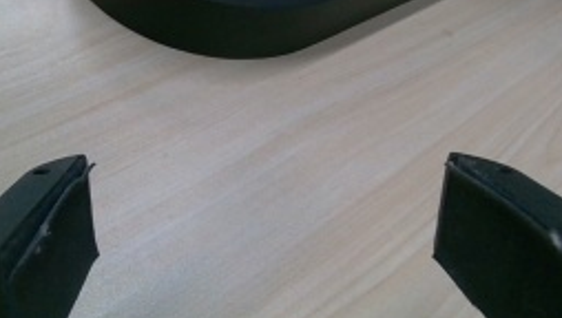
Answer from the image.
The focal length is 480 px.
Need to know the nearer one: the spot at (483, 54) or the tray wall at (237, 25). tray wall at (237, 25)
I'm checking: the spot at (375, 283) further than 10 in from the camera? no
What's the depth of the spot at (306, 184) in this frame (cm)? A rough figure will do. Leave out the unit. 18
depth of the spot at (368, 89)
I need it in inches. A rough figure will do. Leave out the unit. 9
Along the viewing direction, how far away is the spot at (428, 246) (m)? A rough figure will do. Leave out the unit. 0.19
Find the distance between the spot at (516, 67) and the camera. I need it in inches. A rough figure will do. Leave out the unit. 11
